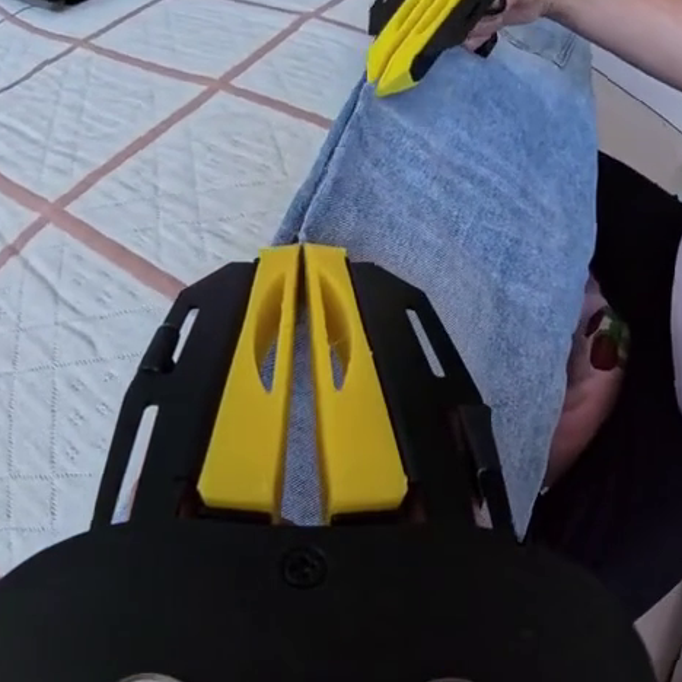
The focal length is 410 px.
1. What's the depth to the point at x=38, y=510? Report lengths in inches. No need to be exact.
I'd say 8 inches.
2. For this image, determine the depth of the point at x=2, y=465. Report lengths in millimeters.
Maybe 217 millimeters.
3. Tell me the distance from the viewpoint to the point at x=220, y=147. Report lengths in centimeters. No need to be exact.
Depth: 36 centimeters.
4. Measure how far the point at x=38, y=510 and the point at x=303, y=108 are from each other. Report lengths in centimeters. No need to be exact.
Approximately 45 centimeters.
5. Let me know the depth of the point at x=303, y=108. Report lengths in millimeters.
It's 400 millimeters away.
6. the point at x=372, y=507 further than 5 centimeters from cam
Yep
